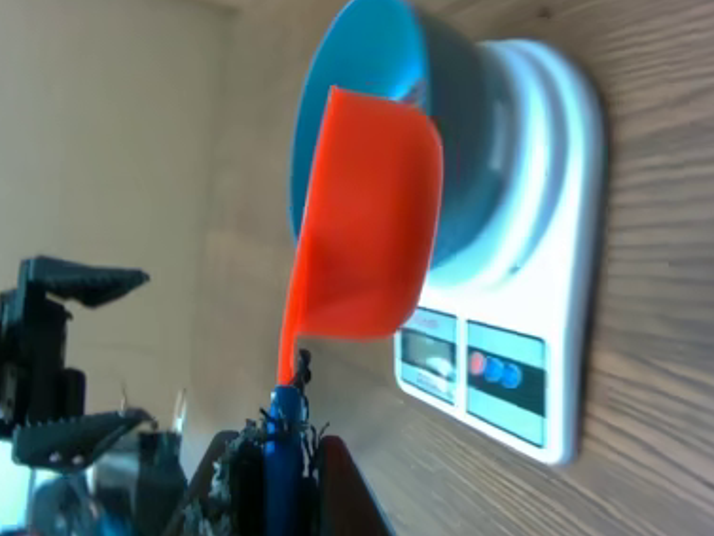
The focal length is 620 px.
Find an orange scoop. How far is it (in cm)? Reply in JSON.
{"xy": [370, 218], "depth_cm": 13.5}
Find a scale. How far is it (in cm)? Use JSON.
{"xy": [491, 338], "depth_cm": 33.5}
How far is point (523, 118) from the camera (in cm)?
30.0
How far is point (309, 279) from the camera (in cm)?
13.4
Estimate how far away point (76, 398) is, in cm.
43.7
